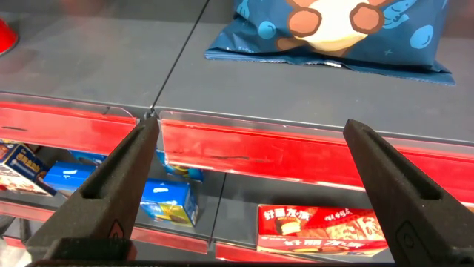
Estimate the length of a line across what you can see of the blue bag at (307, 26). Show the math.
Real size ~ 16.0 cm
Endpoints: (234, 19), (438, 41)
Size in the image = sqrt((438 - 234)**2 + (41 - 19)**2) = 205 px
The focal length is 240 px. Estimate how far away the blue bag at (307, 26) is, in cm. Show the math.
Depth = focal length * real size / size in the image = 240 * 16.0 / 205 = 18.7 cm
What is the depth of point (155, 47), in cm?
24.2
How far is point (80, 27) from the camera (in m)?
0.276
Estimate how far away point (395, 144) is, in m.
0.171
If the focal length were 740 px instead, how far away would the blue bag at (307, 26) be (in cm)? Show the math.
Depth = focal length * real size / size in the image = 740 * 16.0 / 205 = 57.8 cm
